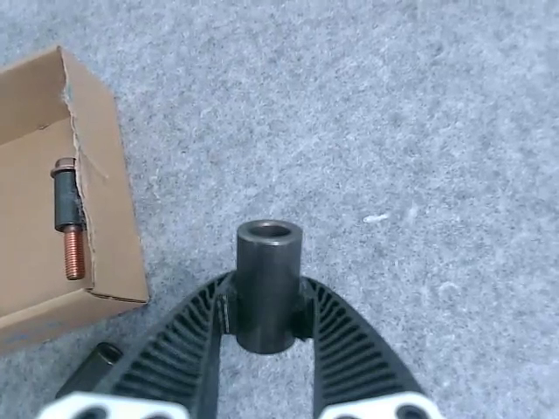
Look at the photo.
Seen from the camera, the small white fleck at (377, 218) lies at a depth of 0.210 meters.
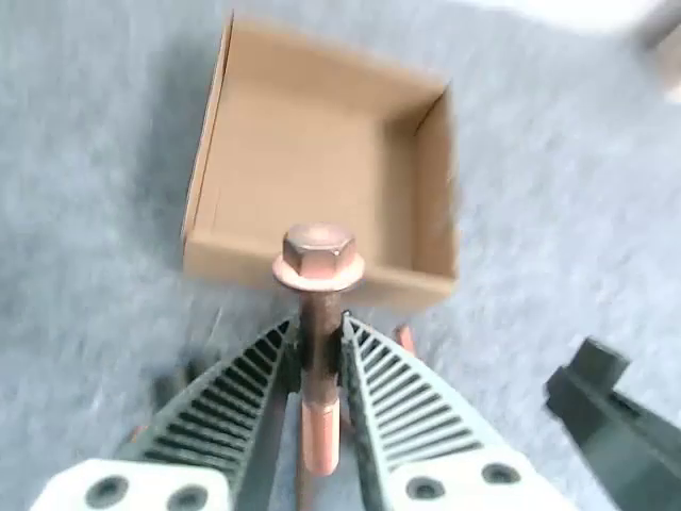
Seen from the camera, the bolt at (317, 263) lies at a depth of 0.108 meters.
